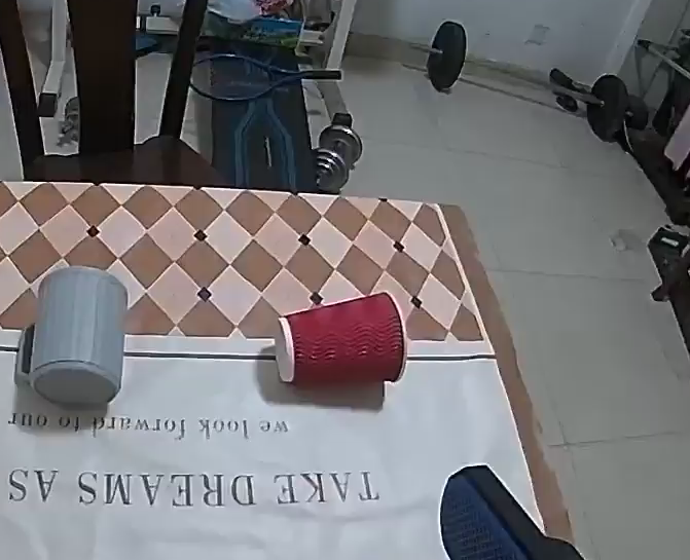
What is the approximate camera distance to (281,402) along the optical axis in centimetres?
60.5

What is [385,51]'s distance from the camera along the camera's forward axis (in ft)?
8.84

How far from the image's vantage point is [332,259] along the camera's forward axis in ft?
2.46

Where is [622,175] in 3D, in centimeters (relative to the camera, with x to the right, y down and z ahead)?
(131.4, -47.0, 272.2)

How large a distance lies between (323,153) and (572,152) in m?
1.35

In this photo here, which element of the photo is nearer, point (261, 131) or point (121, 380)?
point (121, 380)

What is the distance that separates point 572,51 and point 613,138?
45.9cm

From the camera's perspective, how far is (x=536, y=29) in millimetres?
2747

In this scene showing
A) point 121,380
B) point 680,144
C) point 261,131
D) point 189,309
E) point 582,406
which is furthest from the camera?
point 680,144

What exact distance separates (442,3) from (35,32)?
5.639ft

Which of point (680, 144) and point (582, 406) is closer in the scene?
point (582, 406)

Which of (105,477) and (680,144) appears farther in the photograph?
(680,144)

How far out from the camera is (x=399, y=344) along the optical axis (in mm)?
596

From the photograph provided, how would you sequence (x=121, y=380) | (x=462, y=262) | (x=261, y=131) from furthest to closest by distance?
(x=261, y=131)
(x=462, y=262)
(x=121, y=380)

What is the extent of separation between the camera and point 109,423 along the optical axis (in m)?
0.53

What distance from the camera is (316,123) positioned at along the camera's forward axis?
214.6 centimetres

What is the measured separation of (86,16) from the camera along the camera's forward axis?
3.418 feet

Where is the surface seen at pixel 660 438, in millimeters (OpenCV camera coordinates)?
(1002, 462, 1745)

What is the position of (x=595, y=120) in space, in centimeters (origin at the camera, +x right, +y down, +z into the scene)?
(127.5, -76.1, 290.1)

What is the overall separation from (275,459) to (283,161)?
1.37 m

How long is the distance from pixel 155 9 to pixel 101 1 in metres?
1.30

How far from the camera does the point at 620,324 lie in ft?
6.63

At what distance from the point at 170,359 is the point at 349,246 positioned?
0.899 feet
